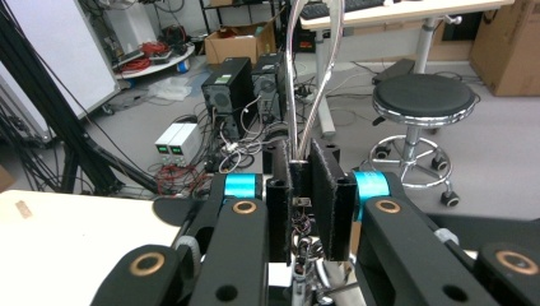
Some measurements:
I'm wondering how far the round stool @ (423, 98) is from the spot at pixel (45, 68). Answer in cm. Answer in a sentence. The distance separating the spot at pixel (45, 68) and the round stool @ (423, 98) is roughly 134.9 cm.
Need depth of the spot at pixel (212, 46) from the camera. Answer in cm. Answer in a sentence. The depth of the spot at pixel (212, 46) is 222.6 cm.
Guess how far the round stool @ (423, 98) is from the lens. Answer in cm. Answer in a sentence. The round stool @ (423, 98) has a depth from the camera of 90.3 cm.
For this image, determine the depth of the spot at pixel (242, 13). Answer in cm. Answer in a sentence. The spot at pixel (242, 13) sits 257.0 cm from the camera.
